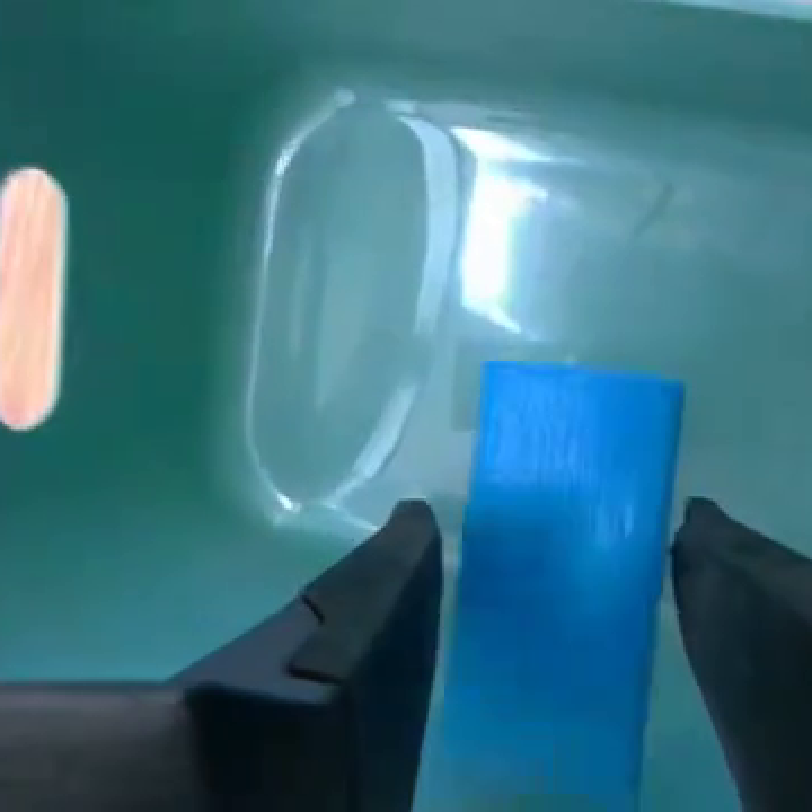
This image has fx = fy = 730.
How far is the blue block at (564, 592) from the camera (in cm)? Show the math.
Actual size ≈ 2.6 cm
Endpoints: (461, 580), (654, 603)
Size in pixels = √((654 − 461)² + (603 − 580)²) = 194 px
Depth = focal length × actual size ÷ size in pixels = 730 × 2.6 ÷ 194 = 9.8 cm
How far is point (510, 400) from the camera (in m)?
0.10
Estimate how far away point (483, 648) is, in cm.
9.8
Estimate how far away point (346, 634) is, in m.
0.07
